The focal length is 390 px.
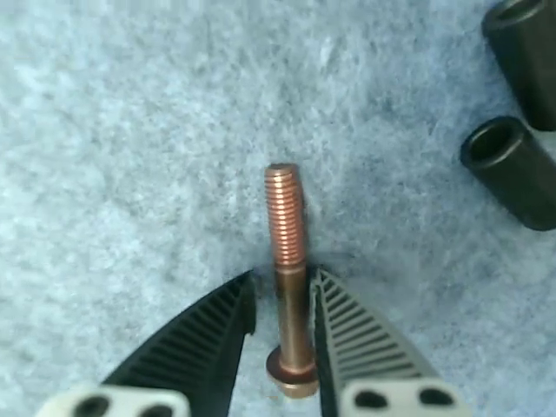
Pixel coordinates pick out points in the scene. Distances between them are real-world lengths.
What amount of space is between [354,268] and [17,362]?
4.57 inches

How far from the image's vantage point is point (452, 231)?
0.127m

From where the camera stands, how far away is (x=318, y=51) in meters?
0.098

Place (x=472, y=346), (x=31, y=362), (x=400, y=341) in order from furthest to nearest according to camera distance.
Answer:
(x=472, y=346) → (x=31, y=362) → (x=400, y=341)

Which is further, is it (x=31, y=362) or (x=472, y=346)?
(x=472, y=346)

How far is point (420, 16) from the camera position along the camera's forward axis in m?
0.098

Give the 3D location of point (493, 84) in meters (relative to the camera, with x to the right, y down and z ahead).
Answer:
(0.059, -0.034, 0.108)

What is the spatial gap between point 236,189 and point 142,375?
5.3 centimetres

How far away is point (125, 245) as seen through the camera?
0.115 m

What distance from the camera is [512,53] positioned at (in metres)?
0.096

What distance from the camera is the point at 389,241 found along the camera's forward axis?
0.414 feet

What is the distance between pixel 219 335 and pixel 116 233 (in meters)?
0.044

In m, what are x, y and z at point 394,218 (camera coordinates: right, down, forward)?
(0.036, 0.003, 0.123)

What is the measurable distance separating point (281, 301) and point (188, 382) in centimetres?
4.6

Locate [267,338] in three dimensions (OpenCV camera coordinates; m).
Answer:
(-0.004, 0.046, 0.137)

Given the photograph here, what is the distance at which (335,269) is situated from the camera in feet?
0.421

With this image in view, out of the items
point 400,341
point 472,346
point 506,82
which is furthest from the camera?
point 472,346

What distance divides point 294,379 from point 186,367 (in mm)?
54

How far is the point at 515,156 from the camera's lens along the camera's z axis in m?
0.102

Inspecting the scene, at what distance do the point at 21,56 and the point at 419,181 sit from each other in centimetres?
10.9

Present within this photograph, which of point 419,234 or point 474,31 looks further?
point 419,234

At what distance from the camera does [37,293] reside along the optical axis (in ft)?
0.390

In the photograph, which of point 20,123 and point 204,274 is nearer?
point 20,123
